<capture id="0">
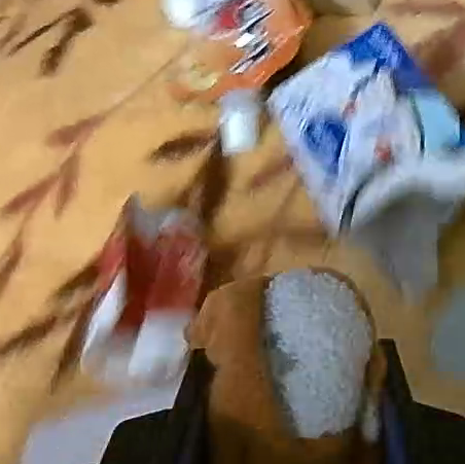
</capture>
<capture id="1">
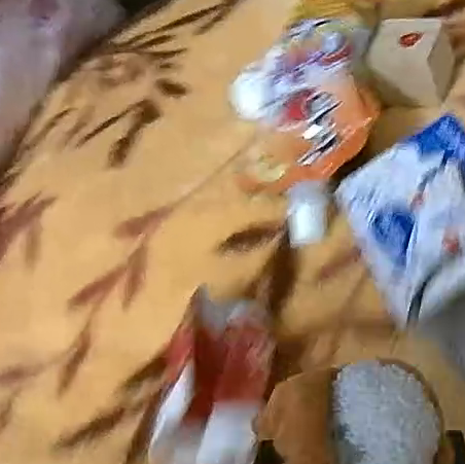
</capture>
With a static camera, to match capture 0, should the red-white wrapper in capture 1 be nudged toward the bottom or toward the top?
toward the top
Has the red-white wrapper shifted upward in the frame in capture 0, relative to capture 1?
yes
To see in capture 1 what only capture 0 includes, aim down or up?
down
